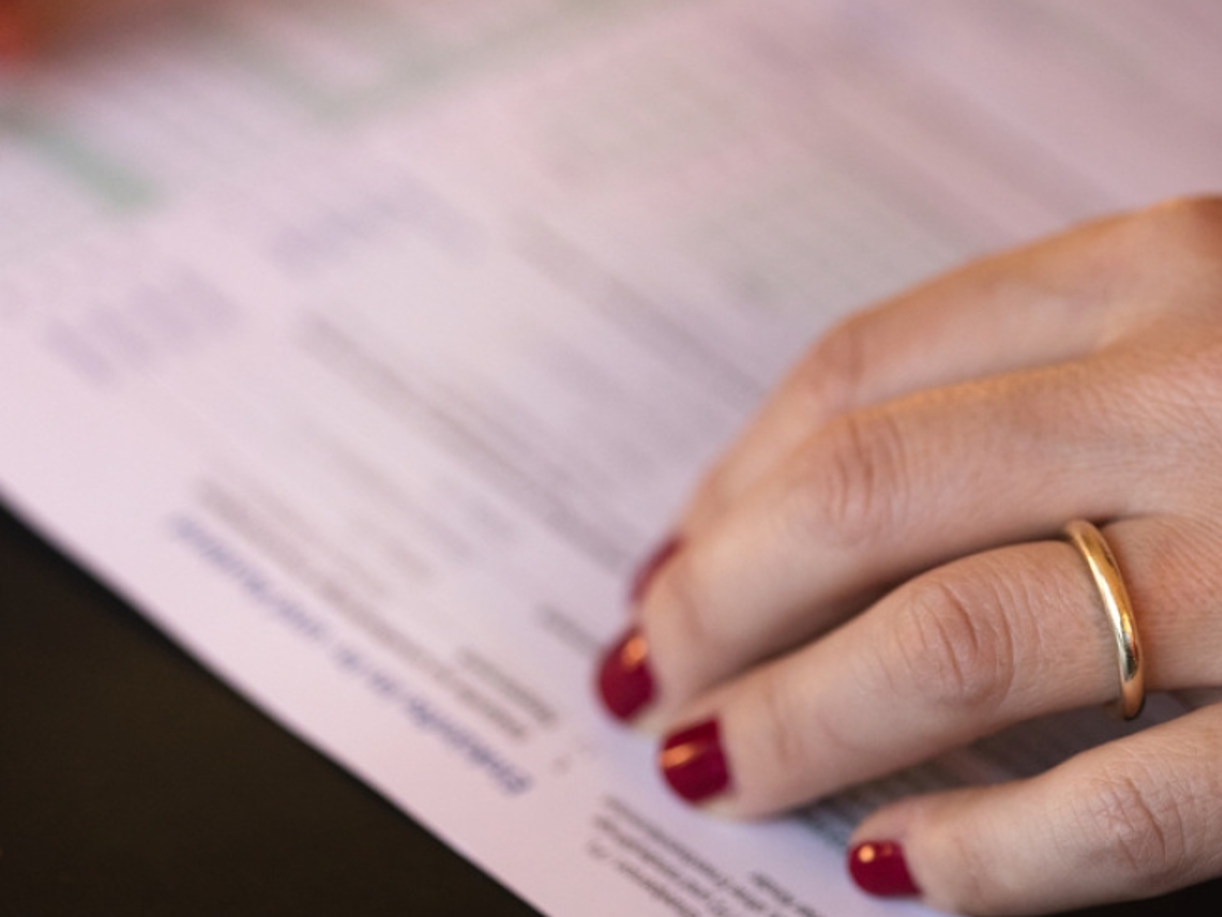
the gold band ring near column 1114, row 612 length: 19 millimeters
